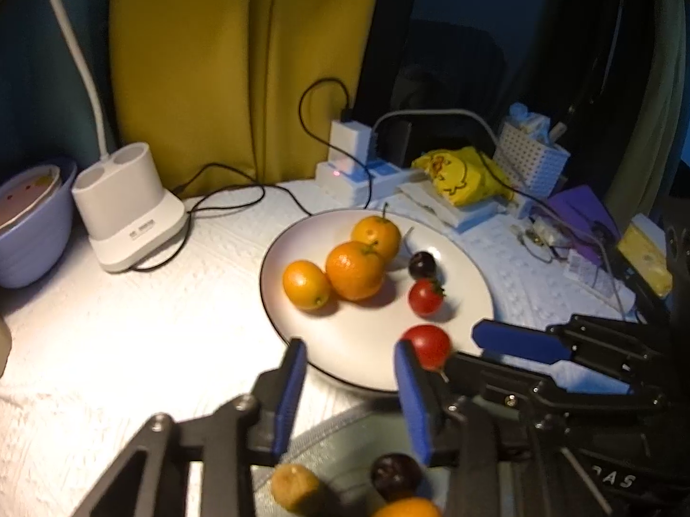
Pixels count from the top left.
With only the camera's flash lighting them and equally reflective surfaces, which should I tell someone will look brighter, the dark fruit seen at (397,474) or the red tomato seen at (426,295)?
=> the dark fruit
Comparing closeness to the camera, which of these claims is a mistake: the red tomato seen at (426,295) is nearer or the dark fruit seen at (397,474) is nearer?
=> the red tomato is nearer
